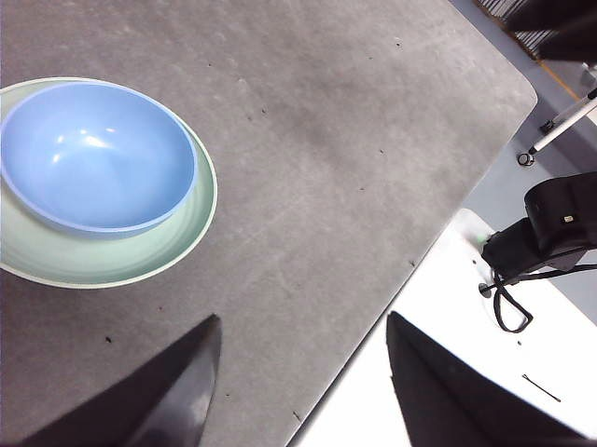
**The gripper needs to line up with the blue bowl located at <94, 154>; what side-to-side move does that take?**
Left 17.9 centimeters

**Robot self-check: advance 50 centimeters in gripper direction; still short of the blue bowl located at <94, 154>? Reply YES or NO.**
NO

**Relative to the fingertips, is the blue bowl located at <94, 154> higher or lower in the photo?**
Higher

